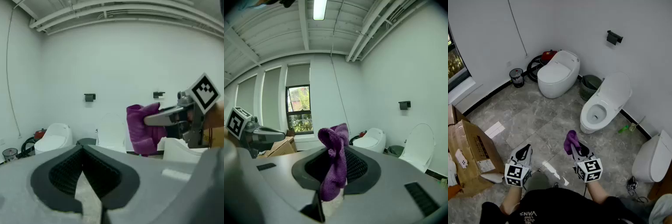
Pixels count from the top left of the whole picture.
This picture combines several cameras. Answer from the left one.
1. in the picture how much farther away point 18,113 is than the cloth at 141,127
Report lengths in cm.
67.9
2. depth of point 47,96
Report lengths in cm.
148.0
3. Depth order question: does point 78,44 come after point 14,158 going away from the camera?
Yep.
